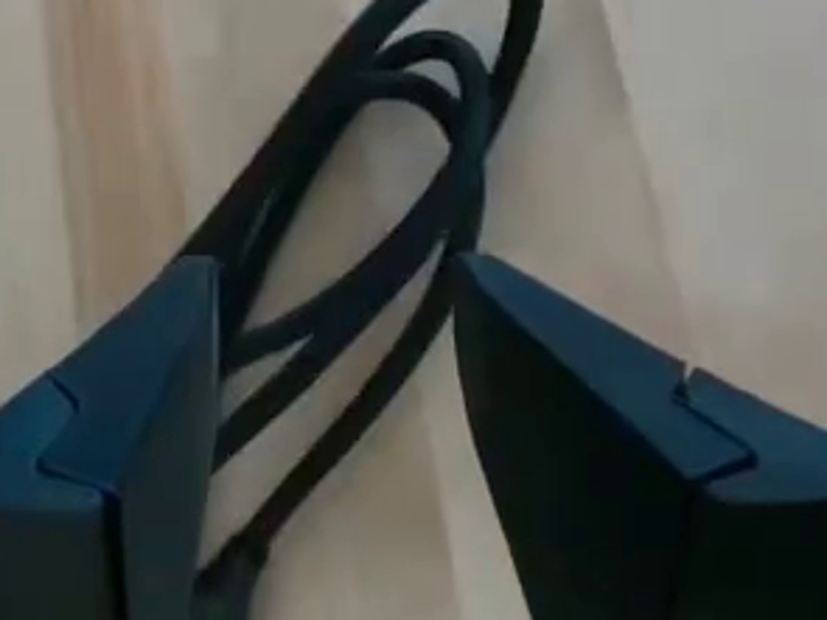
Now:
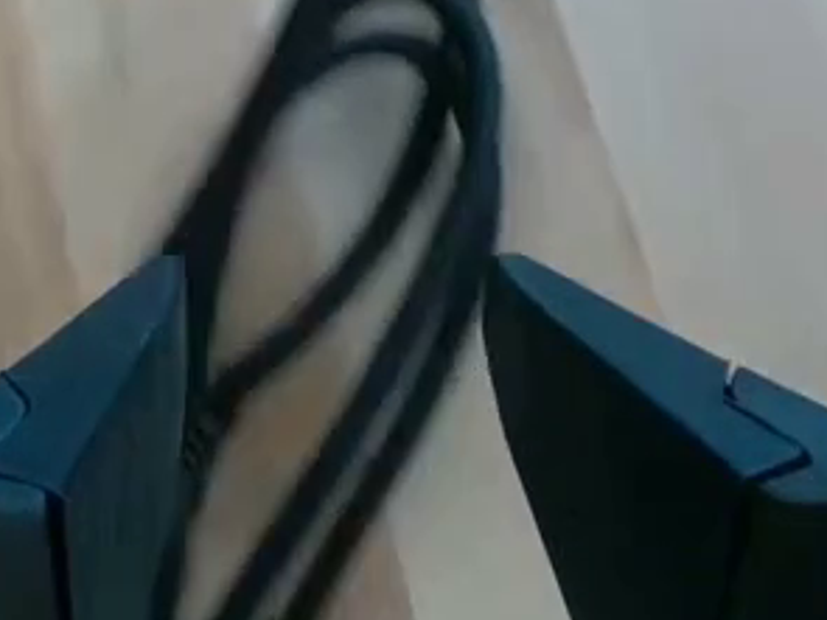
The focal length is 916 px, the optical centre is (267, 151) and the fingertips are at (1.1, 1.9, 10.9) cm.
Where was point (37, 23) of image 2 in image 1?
[171, 25]
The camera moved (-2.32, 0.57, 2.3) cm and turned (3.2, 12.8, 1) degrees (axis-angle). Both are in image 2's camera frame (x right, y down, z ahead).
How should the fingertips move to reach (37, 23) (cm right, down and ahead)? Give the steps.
Same point in image 1: (171, 25)
Lens distortion: small
With the camera's turn undone = (171, 25) rotated by (-3.2, -12.8, -1) degrees = (-45, 76)
Disparity in x = -45 - 37 = -82 px
Pixels from centre = -45 - 267 = -312 px
Depth = (focal length * move right - pixels from centre * move ahead) / disparity = (916 * (-2.32) - (-312) * 2.3) / (-82) = (-2125.12 - (-717.6)) / (-82) = -1407.52 / (-82) = 17.2 cm
Right of the camera = (x - centre x) * depth / focal length = (37 - 267) * 17.2 / 916 = -4.3 cm
Down from the camera = (y - centre y) * depth / focal length = (23 - 151) * 17.2 / 916 = -2.4 cm
Offset = (right, down, depth) - fingertips = (-4.3, -2.4, 17.2) - (1.1, 1.9, 10.9) = (-5.4, -4.3, 6.3) cm
Between the fingers? no
